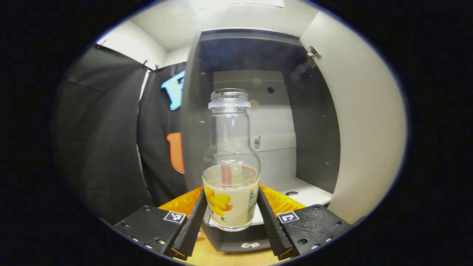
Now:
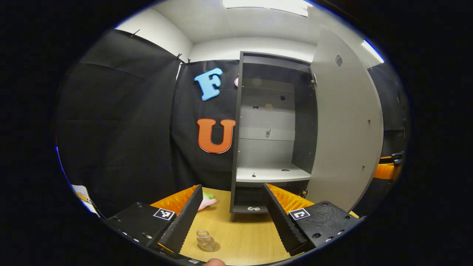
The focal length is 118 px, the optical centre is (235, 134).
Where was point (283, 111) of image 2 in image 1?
[274, 107]
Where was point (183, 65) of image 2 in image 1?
[151, 72]
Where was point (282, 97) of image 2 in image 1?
[269, 89]
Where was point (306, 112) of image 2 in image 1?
[308, 102]
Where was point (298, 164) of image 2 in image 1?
[308, 179]
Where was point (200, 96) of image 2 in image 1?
[169, 106]
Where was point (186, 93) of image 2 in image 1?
[153, 104]
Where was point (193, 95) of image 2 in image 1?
[161, 105]
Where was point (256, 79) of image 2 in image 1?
[230, 72]
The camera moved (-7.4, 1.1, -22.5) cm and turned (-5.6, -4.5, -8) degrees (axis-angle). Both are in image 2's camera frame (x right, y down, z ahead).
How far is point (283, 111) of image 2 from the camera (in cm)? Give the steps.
Match in image 1: (274, 107)
Lens distortion: too large to triangulate
Depth: about 69.3 cm
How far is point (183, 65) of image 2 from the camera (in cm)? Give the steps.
Match in image 1: (151, 72)
Lens distortion: too large to triangulate
Depth: about 95.5 cm
